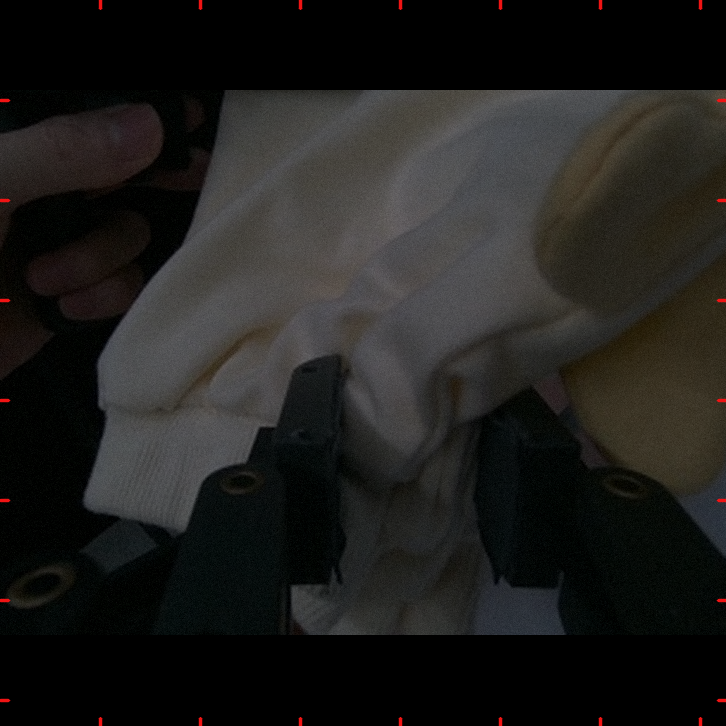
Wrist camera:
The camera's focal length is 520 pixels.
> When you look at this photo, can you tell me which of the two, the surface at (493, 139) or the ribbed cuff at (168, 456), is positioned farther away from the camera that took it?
the ribbed cuff at (168, 456)
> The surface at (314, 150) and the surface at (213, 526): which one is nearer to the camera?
the surface at (213, 526)
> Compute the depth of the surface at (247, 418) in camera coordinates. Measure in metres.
0.132m
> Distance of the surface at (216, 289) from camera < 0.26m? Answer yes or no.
yes
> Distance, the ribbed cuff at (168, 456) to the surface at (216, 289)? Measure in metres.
0.045m
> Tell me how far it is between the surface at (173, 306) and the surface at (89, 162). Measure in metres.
0.054m
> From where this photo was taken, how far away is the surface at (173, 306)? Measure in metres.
0.135m
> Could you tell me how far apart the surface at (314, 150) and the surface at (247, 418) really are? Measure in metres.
0.073m
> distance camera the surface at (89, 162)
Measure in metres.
0.148m
